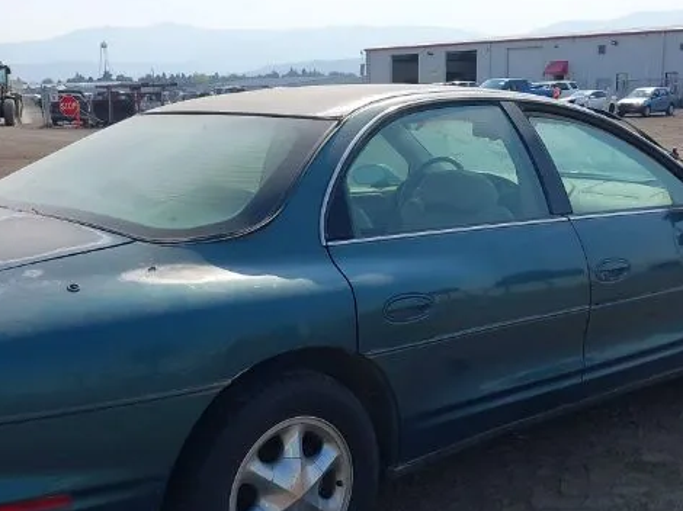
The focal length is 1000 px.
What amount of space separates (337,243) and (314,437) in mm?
643

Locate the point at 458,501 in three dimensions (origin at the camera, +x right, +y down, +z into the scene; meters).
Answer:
(0.47, 0.99, 4.01)

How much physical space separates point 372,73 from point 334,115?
67.5m

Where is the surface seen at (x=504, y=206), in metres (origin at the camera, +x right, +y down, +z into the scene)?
(0.63, -0.18, 3.92)

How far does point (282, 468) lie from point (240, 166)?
1.07m

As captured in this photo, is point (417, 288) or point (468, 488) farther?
point (468, 488)

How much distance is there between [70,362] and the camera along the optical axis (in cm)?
261

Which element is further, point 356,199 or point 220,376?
point 356,199

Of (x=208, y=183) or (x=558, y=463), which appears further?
(x=558, y=463)

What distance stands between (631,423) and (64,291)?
3.13 meters

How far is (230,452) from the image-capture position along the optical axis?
2.89m

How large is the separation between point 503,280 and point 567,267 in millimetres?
381

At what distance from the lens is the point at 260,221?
3213 mm

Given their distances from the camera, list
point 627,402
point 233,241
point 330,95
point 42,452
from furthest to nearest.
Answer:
point 627,402 > point 330,95 > point 233,241 > point 42,452

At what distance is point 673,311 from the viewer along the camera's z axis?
176 inches

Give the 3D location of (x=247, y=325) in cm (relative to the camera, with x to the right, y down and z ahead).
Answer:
(-28, 21, 293)

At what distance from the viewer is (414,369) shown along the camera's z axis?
11.2 ft

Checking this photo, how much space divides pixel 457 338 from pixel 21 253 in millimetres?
1500

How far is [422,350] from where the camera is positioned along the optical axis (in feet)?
11.2

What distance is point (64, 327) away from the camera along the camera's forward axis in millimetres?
2642

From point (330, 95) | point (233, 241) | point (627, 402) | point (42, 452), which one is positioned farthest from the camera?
point (627, 402)

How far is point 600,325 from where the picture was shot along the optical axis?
161 inches

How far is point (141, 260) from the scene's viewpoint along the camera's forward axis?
2981mm
